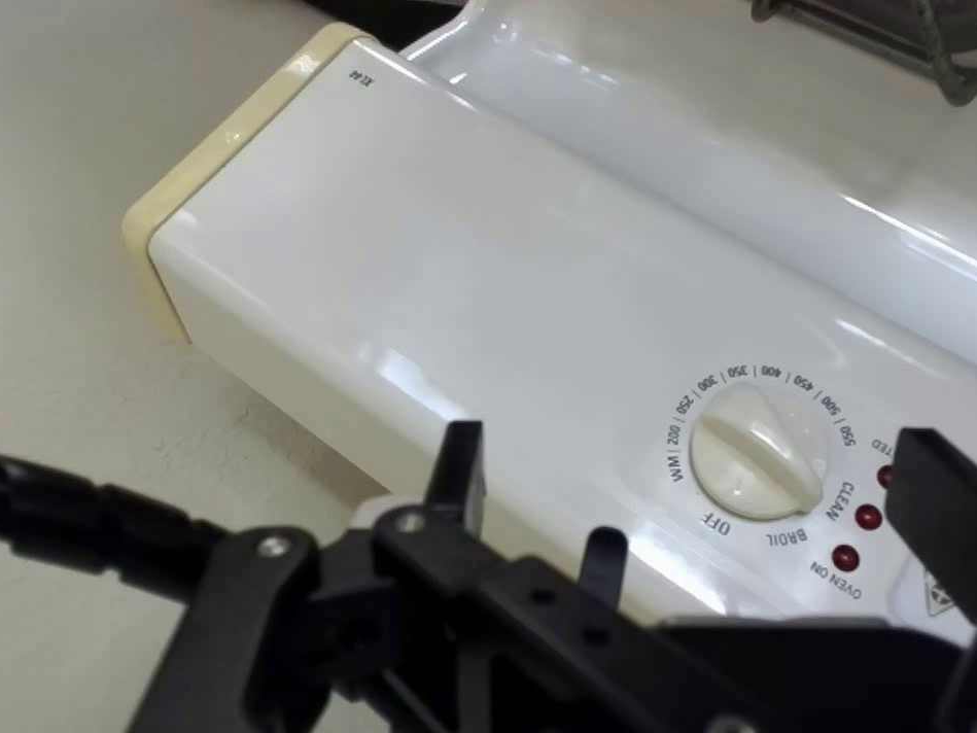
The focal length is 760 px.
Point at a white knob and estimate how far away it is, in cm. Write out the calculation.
Position in the image: (756, 475)
Endpoints: (707, 404), (786, 516)
Span in pixels = sqrt((786 - 707)^2 + (516 - 404)^2) = 137 px
Real span ≈ 4.9 cm
Distance from the camera = focal length * real span / span in pixels = 760 * 4.9 / 137 = 27.2 cm
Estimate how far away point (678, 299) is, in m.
0.310
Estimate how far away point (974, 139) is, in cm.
36.5
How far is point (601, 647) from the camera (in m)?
0.083
